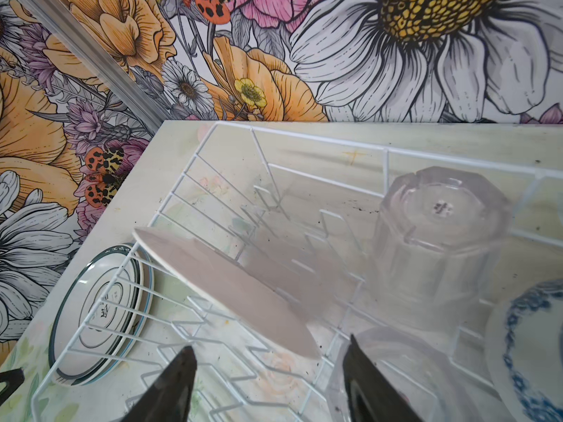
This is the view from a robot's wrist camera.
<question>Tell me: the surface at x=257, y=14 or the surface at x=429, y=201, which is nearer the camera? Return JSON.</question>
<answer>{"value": "surface at x=429, y=201"}</answer>
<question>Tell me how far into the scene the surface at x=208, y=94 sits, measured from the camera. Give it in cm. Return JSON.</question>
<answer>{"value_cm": 49.2}</answer>
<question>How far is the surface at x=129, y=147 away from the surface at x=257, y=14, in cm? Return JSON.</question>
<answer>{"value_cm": 49.2}</answer>
